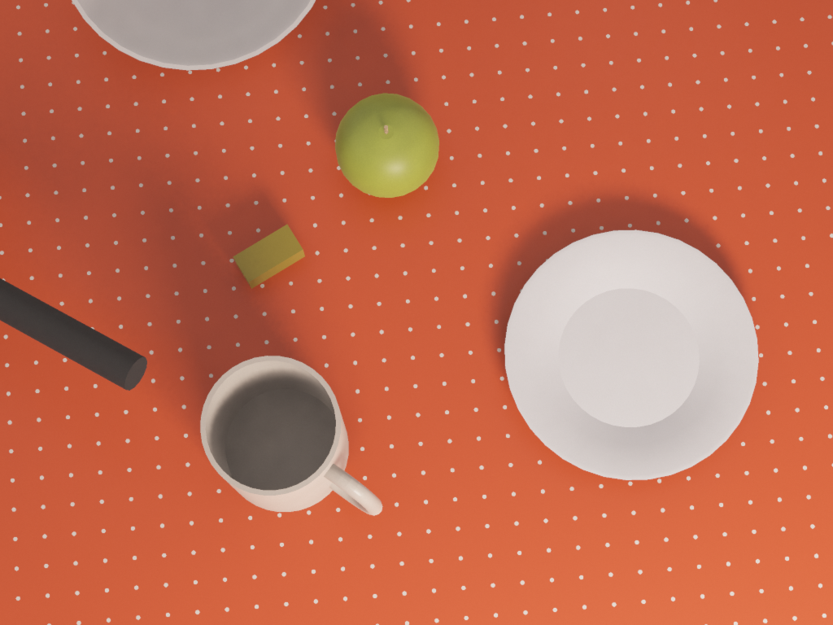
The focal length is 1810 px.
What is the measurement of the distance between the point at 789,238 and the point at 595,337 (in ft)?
0.473

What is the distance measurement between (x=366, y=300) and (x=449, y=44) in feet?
0.599

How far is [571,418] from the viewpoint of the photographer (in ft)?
3.781

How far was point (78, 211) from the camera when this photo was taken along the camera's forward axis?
118.9 centimetres

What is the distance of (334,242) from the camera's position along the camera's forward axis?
1184 millimetres

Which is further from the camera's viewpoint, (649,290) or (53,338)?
(649,290)

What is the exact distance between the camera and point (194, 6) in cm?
121.1

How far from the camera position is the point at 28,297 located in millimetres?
1069

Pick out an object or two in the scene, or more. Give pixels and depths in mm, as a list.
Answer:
- block (269,256): 1162 mm
- mug (280,436): 1156 mm

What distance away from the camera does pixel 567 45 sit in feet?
3.969

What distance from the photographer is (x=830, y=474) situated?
1.154 metres

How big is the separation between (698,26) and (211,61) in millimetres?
325

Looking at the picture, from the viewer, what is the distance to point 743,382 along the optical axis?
1.149 metres

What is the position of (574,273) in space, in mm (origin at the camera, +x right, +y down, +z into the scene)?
(102, -25, 1167)

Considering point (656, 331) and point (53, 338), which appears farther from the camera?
point (656, 331)

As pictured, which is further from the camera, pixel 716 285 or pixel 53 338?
pixel 716 285

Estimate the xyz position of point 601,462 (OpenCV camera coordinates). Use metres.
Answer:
(0.116, 0.094, 1.140)
